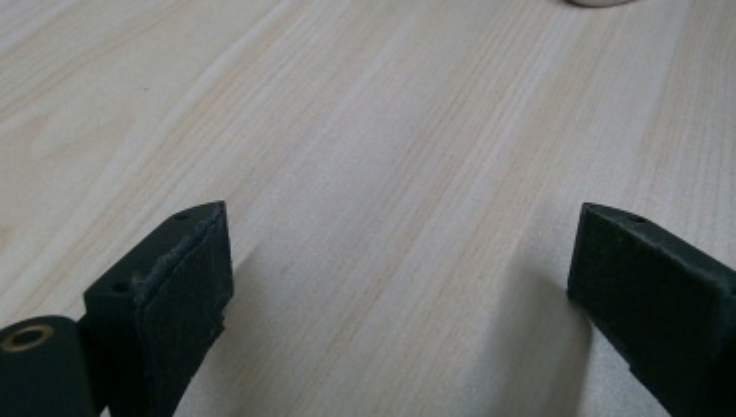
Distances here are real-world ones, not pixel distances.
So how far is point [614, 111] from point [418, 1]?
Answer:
Straight line: 7.5 centimetres.
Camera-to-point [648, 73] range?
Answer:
Approximately 13.9 centimetres.
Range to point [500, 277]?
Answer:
Roughly 10.9 centimetres from the viewpoint.
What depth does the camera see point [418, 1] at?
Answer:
About 15.3 centimetres from the camera.
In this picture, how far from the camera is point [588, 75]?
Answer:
Maybe 13.8 centimetres.
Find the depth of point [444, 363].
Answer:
I'd say 9.9 centimetres.
